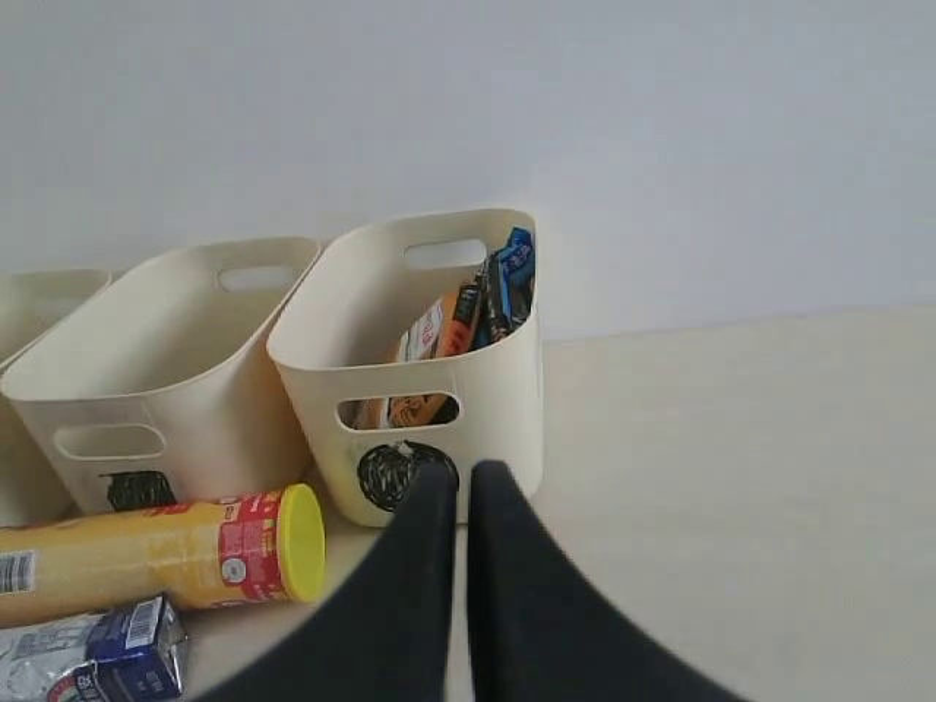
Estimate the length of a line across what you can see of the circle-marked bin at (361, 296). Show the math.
Real size ≈ 16.4 cm
Opposite edges: (283, 376), (540, 362)
Apparent size = sqrt((540 - 283)^2 + (376 - 362)^2) = 257 px
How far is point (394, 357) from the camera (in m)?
0.58
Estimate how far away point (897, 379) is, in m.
0.56
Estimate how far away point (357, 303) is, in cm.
63.9
